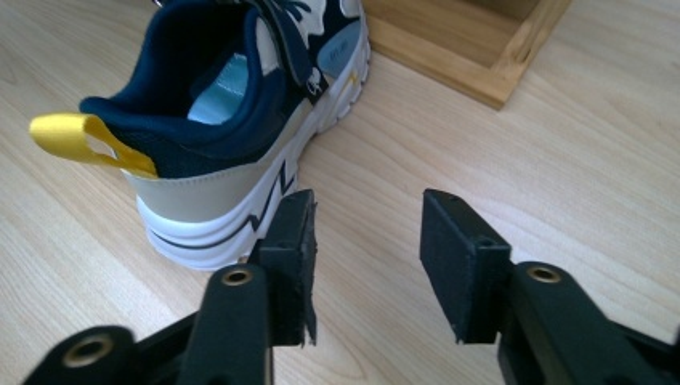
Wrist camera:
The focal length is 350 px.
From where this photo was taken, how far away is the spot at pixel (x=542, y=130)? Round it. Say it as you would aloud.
Twenty-three centimetres.
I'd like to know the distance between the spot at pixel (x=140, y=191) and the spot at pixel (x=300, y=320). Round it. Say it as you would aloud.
Twelve centimetres.
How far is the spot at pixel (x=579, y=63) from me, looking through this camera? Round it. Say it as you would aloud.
Twenty-five centimetres.
